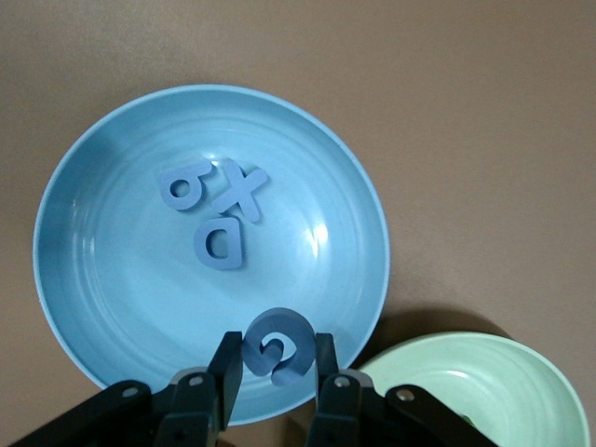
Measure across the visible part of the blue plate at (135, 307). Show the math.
Physical size ≈ 19.1 cm
Opposite edges: (34, 255), (382, 211)
Size in pixels = √((382 - 34)² + (255 - 211)²) = 351 px
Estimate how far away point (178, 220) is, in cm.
21.8
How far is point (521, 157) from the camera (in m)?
0.235
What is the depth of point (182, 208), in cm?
21.0
